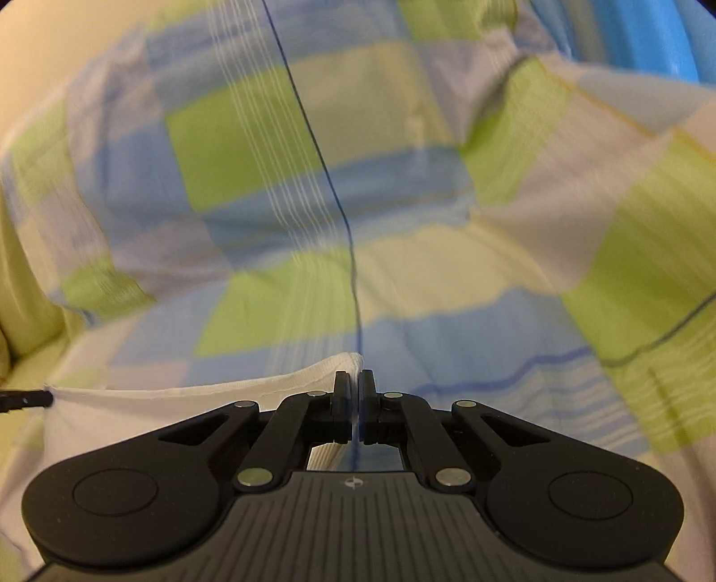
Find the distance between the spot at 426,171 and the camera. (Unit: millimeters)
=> 380 mm
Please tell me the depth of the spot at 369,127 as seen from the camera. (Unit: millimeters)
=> 355 mm
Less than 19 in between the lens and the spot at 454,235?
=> yep
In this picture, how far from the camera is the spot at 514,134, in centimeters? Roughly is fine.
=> 27 cm
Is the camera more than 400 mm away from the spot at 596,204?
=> nope
